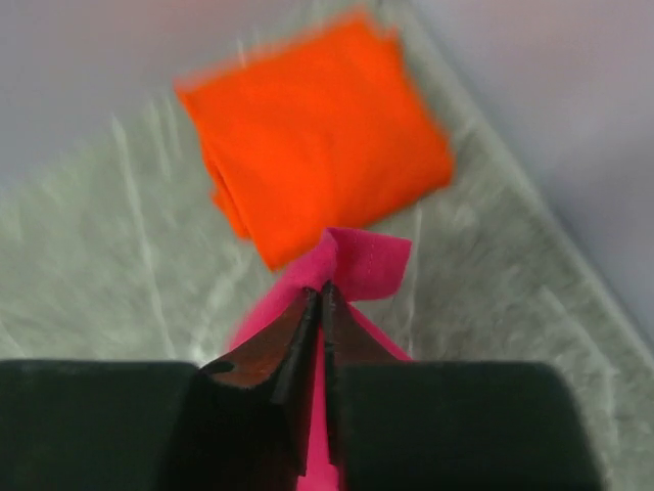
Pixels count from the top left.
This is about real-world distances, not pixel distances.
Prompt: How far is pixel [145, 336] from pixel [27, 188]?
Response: 23.0 centimeters

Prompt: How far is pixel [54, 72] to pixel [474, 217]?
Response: 42.2 centimeters

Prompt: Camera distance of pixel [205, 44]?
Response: 42.7 centimeters

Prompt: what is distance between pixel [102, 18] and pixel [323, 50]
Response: 20.4 centimeters

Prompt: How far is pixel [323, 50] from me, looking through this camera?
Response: 41.9 centimeters

